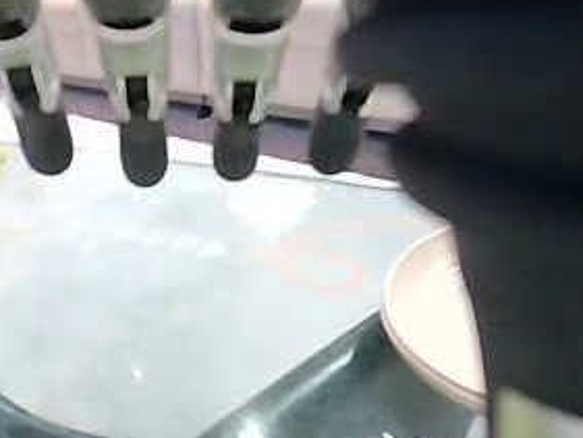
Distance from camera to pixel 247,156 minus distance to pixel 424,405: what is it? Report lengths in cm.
-14.5
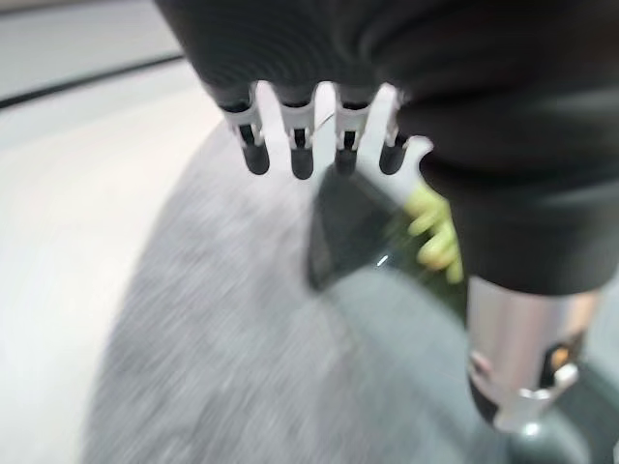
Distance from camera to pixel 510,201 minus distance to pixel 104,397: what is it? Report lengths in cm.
-46.8
